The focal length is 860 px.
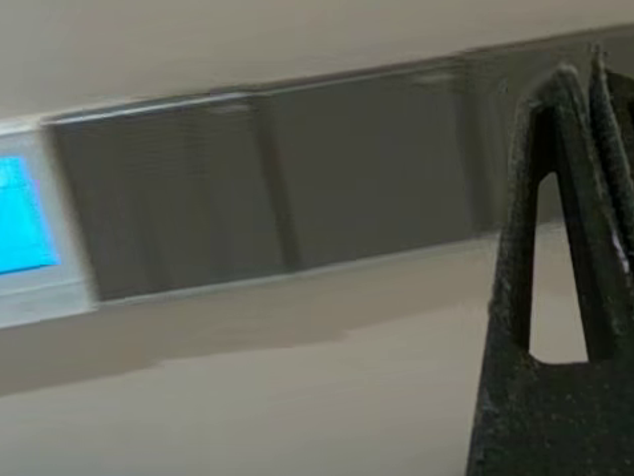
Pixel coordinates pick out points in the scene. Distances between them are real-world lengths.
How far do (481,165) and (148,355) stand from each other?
0.595 feet

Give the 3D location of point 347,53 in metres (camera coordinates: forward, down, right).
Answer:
(0.353, -0.077, 0.013)

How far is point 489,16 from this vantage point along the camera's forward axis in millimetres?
345

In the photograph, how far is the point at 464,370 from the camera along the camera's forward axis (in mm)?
430

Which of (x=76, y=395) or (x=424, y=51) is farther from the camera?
(x=76, y=395)

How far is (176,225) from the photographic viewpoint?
0.375 m

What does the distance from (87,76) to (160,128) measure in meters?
0.037

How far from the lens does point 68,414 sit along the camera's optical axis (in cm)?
43.8

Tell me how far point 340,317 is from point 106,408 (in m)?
0.119

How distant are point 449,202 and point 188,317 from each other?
13.5 cm

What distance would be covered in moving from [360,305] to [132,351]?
0.107 m

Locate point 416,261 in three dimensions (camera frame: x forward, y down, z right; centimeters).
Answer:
(40.1, 1.0, 4.7)

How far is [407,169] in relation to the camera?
0.360 m

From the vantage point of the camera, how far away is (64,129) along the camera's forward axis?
356mm

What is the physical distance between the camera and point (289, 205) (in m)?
0.369

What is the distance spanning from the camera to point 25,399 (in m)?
0.433

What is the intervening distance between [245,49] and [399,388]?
0.613ft

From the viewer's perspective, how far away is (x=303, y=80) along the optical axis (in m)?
0.349

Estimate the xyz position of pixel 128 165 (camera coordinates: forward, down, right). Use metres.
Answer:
(0.363, -0.031, -0.075)

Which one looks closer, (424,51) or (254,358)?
(424,51)
